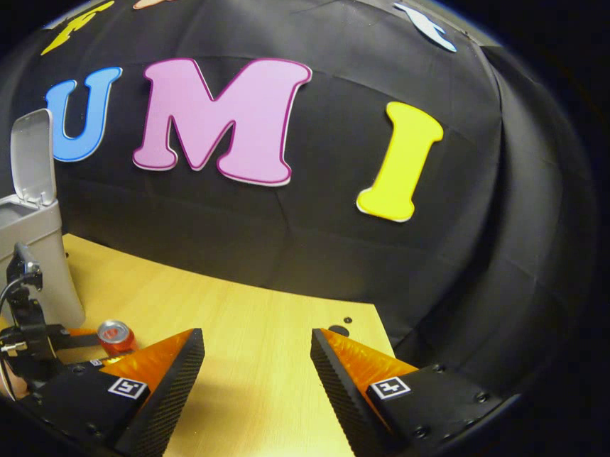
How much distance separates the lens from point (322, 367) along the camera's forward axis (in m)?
0.110

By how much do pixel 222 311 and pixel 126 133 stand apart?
54.6 centimetres

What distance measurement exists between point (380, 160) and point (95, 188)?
2.342 feet

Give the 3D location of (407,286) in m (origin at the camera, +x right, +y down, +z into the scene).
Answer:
(0.322, 0.189, 0.620)

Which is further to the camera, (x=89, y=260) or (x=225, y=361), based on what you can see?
(x=89, y=260)

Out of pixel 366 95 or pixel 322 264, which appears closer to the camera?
pixel 366 95

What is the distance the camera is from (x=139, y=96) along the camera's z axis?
0.306m

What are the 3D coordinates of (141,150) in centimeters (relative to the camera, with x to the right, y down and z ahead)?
(-34.2, -20.4, 37.0)

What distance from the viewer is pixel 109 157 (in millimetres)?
364

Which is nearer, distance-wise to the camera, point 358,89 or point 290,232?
point 358,89

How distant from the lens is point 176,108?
337mm

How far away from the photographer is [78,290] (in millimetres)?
347

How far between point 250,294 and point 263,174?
37.2 cm

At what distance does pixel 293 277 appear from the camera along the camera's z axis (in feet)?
1.932

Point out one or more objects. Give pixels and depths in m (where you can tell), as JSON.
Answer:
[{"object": "desk", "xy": [257, 316], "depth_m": 0.515}, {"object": "can", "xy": [116, 336], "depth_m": 0.189}, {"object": "bin", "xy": [51, 275]}]

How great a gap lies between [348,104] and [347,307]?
60.8cm

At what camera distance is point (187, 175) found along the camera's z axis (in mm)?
418

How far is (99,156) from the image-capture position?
0.354 meters
